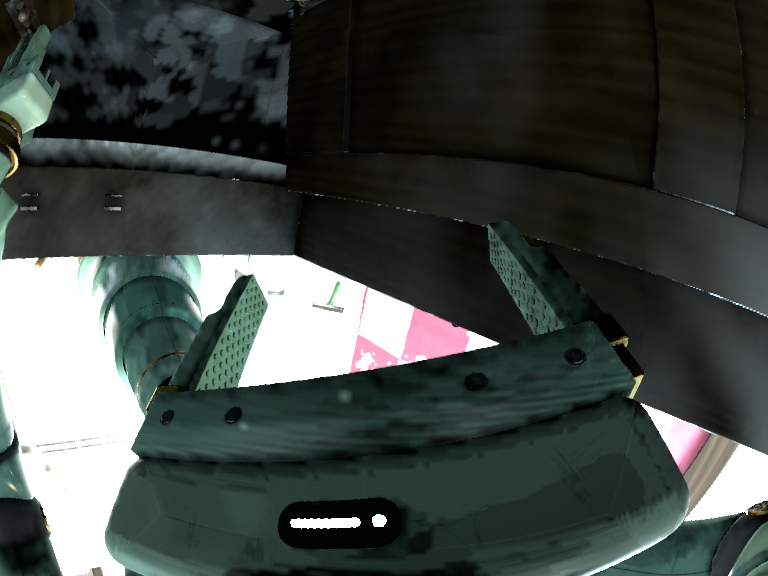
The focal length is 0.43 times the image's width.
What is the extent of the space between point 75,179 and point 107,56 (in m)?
1.041

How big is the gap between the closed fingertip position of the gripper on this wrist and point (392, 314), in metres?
1.660

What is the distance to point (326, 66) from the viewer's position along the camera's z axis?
14.68 inches

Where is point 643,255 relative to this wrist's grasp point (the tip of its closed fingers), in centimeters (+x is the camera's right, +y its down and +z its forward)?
(19.6, -1.4, 3.9)

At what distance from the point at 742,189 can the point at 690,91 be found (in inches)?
3.03

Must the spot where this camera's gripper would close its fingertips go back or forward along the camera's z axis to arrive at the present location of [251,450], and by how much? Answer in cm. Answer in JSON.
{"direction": "back", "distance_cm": 9.8}

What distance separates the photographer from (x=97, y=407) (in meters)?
1.034

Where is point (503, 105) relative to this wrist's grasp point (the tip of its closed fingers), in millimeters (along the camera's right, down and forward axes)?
(110, -148, 94)

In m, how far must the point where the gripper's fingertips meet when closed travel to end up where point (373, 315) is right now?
1.755

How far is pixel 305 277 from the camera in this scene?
1731 mm

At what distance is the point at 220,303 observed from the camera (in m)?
1.412

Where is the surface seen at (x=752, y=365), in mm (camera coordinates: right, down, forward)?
(306, 64, 147)

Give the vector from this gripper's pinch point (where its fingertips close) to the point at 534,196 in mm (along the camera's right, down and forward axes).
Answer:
(128, -64, 92)

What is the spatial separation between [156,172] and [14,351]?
127.6cm

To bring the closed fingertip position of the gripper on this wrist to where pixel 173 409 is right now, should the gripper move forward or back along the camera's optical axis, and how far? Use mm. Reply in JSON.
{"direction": "back", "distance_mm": 86}

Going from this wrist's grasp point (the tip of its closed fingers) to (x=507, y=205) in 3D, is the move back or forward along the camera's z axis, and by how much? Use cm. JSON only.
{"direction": "forward", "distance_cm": 11.2}

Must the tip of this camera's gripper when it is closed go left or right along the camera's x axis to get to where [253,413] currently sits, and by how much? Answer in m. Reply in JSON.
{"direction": "left", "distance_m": 0.021}

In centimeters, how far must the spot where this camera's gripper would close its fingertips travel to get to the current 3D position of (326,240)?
36.5

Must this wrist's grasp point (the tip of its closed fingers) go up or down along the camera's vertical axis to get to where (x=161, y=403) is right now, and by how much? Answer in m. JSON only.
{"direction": "down", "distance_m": 0.040}

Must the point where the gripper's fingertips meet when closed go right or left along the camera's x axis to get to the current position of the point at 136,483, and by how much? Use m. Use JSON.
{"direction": "left", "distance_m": 0.046}
